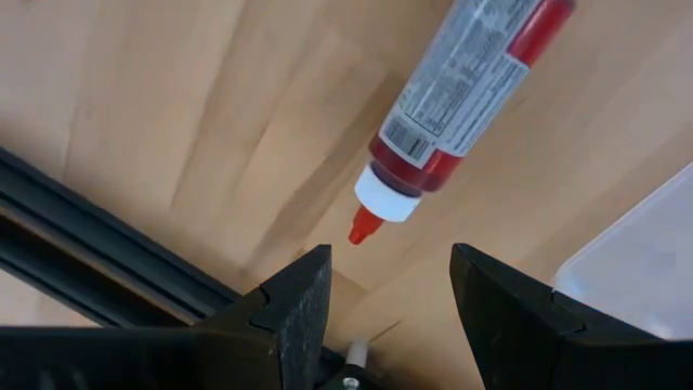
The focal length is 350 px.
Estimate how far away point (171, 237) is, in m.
0.21
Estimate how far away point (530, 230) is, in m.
0.17
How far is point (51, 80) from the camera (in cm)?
18.0
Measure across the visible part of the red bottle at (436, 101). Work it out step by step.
True size ≈ 3.0 cm
Edge pixels: (409, 81), (479, 134)
Size in the image = √((479 - 409)² + (134 - 81)²) = 88 px
